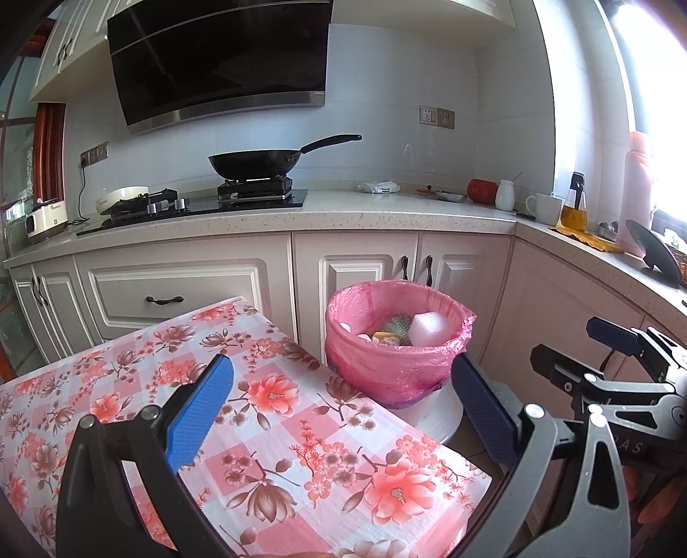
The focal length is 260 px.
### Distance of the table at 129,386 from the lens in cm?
30.6

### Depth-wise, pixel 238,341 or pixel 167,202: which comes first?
pixel 238,341

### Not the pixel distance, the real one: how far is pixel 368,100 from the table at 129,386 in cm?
122.2

